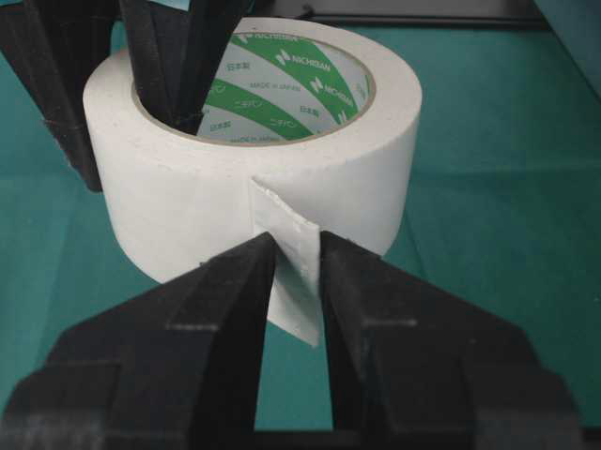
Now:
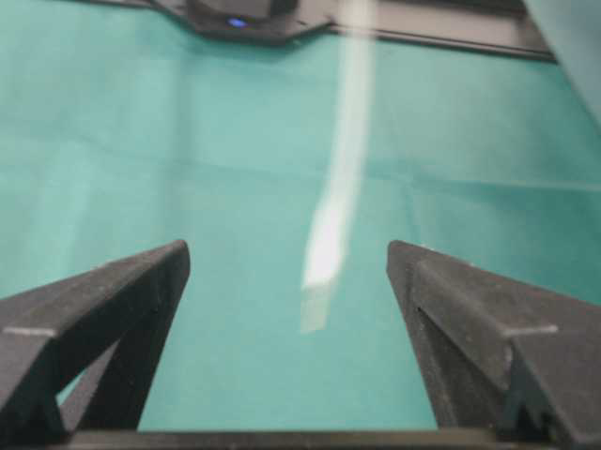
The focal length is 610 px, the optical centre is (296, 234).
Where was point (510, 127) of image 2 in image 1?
[503, 107]
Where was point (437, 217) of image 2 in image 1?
[430, 215]
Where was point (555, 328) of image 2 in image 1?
on the gripper
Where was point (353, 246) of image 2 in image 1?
hidden
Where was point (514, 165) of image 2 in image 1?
[509, 149]
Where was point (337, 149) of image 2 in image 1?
hidden
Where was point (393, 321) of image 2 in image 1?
hidden
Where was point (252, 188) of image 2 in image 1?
hidden
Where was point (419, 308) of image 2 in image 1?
on the gripper
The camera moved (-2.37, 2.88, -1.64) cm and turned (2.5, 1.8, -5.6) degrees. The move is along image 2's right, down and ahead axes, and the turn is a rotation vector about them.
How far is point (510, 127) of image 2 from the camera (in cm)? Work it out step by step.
Match in image 1: (503, 107)
Lens distortion: small
With the camera's turn undone = (503, 107) rotated by (-2.5, -1.8, 5.6) degrees = (490, 155)
Disparity in y = 155 - 127 = 28 px
Pixels from centre = 155 - 234 = -79 px
Depth = (focal length * move down - pixels from centre * move ahead) / disparity = (610 * 2.88 - (-79) * (-1.64)) / 28 = (1756.8 - 129.56) / 28 = 1627.24 / 28 = 58.1 cm
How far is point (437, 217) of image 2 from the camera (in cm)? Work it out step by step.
Match in image 1: (430, 215)
Lens distortion: small
With the camera's turn undone = (430, 215) rotated by (-2.5, -1.8, 5.6) degrees = (410, 254)
Disparity in y = 254 - 217 = 37 px
Pixels from centre = 254 - 234 = 20 px
Depth = (focal length * move down - pixels from centre * move ahead) / disparity = (610 * 2.88 - 20 * (-1.64)) / 37 = (1756.8 - (-32.8)) / 37 = 1789.6 / 37 = 48.4 cm
